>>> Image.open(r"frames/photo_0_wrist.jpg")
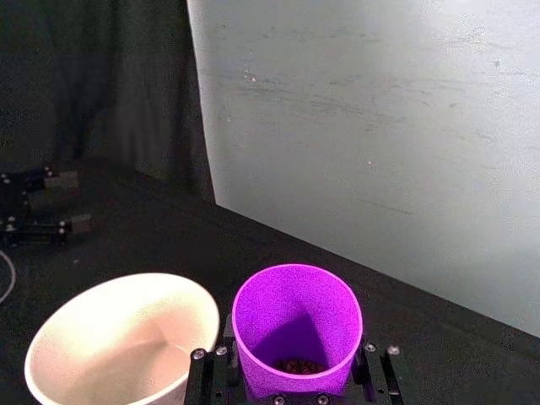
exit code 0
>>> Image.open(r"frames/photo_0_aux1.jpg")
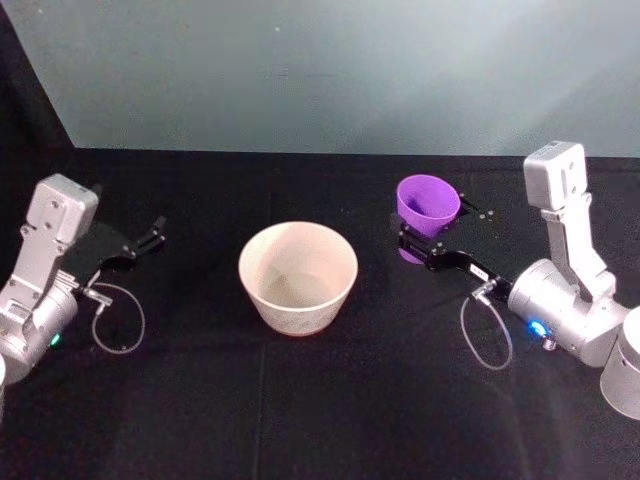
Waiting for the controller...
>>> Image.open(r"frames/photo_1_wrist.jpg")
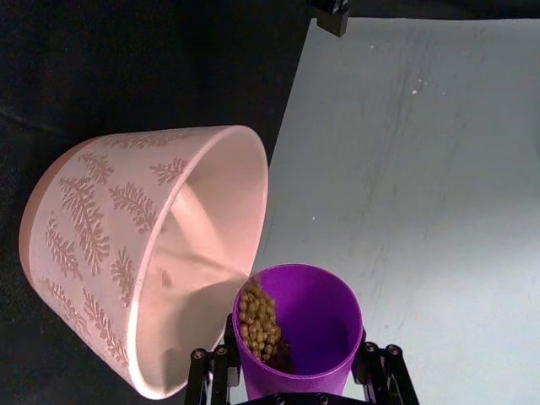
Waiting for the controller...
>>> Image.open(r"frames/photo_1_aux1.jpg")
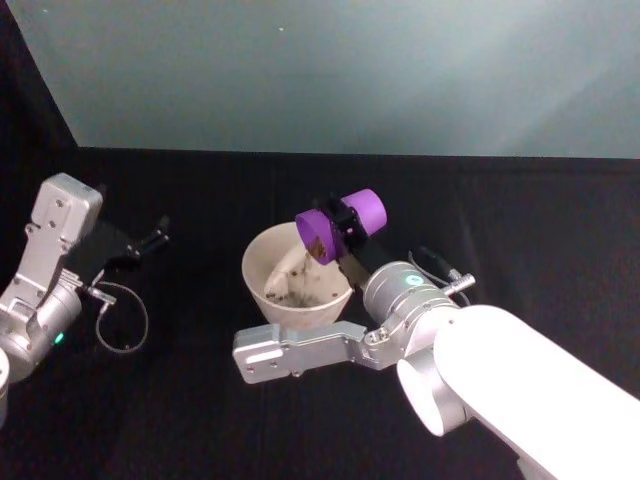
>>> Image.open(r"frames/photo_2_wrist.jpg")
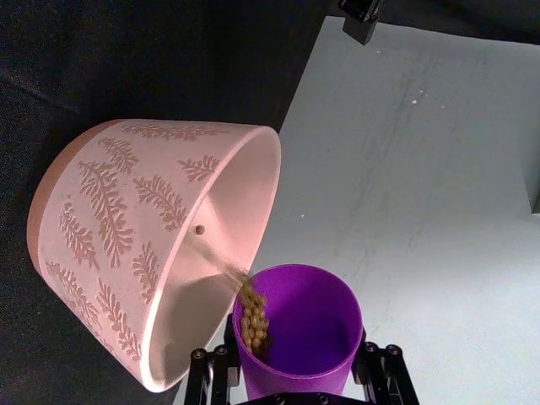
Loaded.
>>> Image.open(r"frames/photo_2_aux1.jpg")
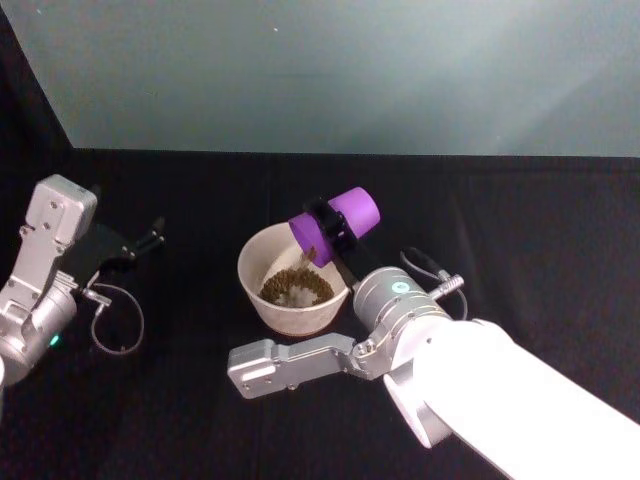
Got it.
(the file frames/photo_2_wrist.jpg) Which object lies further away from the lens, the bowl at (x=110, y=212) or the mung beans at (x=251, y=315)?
the mung beans
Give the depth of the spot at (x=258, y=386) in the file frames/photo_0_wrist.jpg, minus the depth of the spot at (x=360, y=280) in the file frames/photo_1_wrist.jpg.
-574 millimetres
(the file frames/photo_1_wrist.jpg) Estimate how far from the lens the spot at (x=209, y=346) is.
~195 millimetres
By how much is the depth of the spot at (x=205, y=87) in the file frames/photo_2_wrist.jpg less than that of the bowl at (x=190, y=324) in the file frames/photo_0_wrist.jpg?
62 millimetres
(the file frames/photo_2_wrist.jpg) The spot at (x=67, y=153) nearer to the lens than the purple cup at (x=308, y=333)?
yes
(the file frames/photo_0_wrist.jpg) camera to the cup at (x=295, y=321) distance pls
~168 millimetres
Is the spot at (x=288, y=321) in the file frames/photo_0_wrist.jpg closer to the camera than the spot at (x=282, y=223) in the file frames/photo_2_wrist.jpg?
yes
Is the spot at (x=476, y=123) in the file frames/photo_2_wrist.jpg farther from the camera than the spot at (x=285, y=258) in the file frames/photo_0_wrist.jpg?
yes
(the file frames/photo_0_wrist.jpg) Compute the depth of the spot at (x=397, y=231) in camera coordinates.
~722 millimetres
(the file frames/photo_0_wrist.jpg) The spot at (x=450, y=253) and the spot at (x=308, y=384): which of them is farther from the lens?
the spot at (x=450, y=253)
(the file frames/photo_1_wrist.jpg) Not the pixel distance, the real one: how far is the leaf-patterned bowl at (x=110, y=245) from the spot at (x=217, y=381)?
~64 millimetres
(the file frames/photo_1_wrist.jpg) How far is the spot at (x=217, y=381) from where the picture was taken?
~124 millimetres
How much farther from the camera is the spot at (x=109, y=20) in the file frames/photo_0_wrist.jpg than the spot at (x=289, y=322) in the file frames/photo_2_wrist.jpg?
582 millimetres
